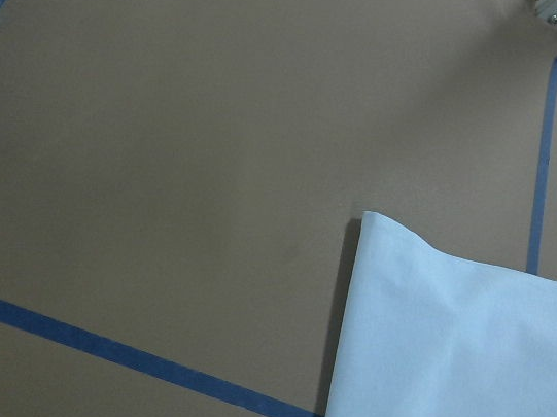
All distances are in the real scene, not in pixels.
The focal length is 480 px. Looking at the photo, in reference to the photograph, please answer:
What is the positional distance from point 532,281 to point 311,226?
0.169 metres

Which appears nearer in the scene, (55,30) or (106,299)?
(106,299)

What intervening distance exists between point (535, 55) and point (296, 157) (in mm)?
250

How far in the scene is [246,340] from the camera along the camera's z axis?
0.272 m

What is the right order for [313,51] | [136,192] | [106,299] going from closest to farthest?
[106,299], [136,192], [313,51]

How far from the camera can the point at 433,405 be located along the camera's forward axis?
29.4cm

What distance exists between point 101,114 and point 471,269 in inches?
10.29

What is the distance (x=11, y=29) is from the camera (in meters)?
0.279

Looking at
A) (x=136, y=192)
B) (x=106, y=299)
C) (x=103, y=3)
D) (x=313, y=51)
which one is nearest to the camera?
(x=106, y=299)

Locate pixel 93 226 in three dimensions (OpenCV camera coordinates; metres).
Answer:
(-0.103, 0.010, 0.263)

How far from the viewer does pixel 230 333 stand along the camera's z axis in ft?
0.887

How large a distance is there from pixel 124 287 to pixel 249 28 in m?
0.195

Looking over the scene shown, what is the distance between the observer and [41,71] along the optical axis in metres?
0.278

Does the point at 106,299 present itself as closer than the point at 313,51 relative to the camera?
Yes

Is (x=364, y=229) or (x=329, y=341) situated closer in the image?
(x=329, y=341)

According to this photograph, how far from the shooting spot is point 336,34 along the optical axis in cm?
35.4

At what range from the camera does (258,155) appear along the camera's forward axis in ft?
1.007

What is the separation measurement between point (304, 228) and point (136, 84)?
5.42 inches

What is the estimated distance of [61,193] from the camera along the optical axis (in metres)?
0.263

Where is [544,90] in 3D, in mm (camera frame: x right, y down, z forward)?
(222, -99, 405)

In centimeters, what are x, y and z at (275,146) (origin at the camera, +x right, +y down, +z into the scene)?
(-0.2, -4.0, 31.3)

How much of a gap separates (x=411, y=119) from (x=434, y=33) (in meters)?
0.086

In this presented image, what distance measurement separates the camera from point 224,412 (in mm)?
258
